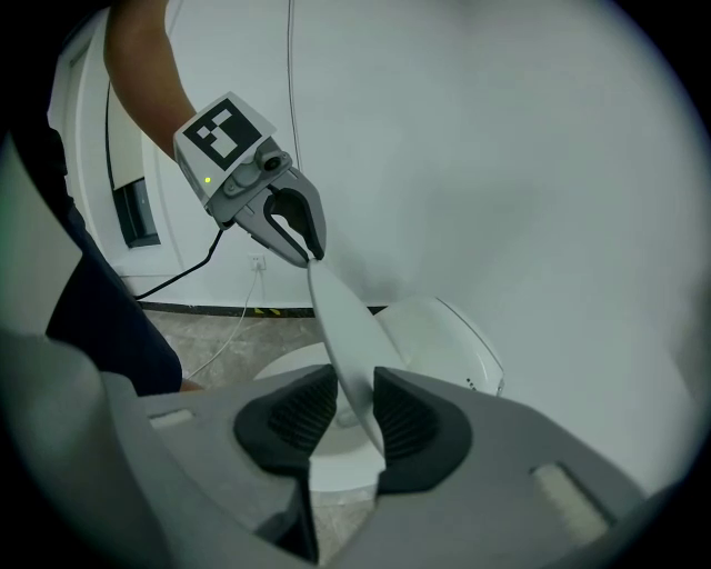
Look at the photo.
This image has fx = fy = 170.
- What's the range from the camera to the spot at (263, 363)?
- around 81.1 cm
- Compare the depth of the spot at (296, 360) and the spot at (492, 346); which is closer to the camera?
- the spot at (492, 346)
- From where this photo was taken, how far away is the spot at (358, 250)?
- around 92.7 cm
- The spot at (350, 225) or the spot at (459, 340), which one's closer?
- the spot at (459, 340)
- Checking: how far is the spot at (418, 270) from my camera right now?
- around 101.5 cm
- I need the actual distance from the spot at (358, 250) to the spot at (492, 346), not the on-screen one.
- around 75.9 cm
